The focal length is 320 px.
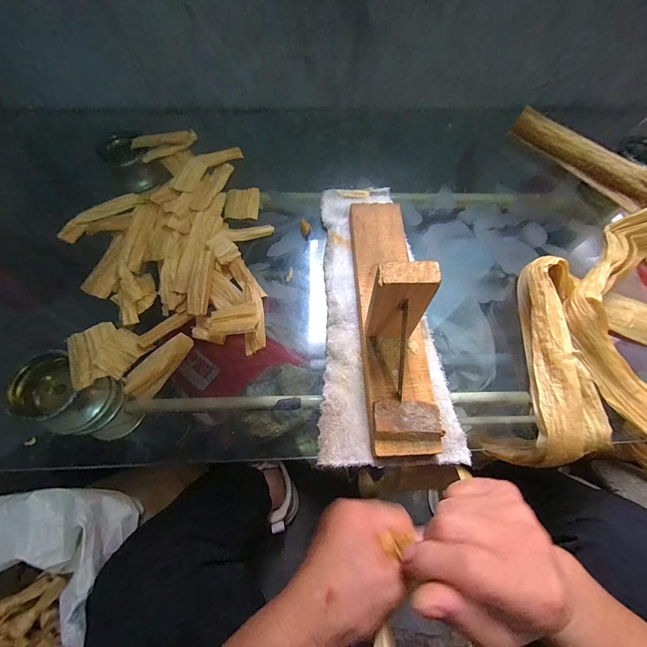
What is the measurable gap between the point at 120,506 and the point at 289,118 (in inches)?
22.14

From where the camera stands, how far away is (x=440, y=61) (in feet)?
1.470

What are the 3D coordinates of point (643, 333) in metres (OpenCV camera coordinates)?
(0.338, 0.011, 0.336)

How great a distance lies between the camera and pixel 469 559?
0.172 metres

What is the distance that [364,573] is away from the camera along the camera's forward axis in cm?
20.6

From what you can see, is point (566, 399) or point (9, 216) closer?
point (566, 399)

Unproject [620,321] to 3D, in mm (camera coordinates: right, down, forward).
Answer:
(316, -2, 338)

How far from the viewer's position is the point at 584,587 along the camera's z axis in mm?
217

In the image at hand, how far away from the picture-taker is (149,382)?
306 millimetres

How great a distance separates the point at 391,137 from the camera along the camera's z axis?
54.0 centimetres

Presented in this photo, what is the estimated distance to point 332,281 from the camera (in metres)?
0.356

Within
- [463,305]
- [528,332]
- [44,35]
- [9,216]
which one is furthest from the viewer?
[463,305]

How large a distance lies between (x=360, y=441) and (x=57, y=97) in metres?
0.636

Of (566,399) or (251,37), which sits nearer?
(566,399)

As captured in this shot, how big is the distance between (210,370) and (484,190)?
1.935 ft

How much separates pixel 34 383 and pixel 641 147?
855 millimetres

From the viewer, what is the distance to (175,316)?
33.2 cm

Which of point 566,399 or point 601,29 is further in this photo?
point 601,29

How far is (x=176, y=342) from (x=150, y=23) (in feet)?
1.363

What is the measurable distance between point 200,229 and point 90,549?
1.081ft

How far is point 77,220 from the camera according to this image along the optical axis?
378mm

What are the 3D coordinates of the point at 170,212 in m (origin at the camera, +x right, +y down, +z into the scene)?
(-0.178, -0.129, 0.370)

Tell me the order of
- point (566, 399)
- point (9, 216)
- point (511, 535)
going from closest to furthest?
point (511, 535), point (566, 399), point (9, 216)
